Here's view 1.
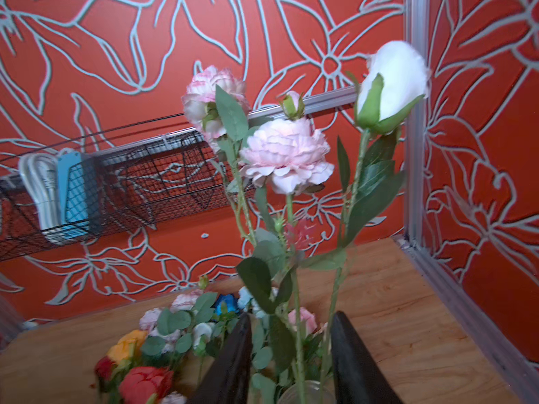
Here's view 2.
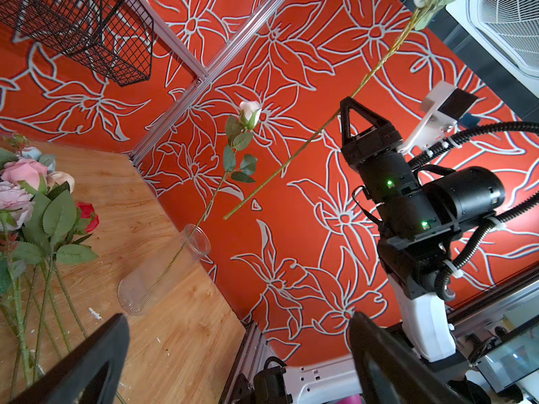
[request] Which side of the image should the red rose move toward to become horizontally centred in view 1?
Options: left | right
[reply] right
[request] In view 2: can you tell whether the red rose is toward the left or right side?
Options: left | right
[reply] left
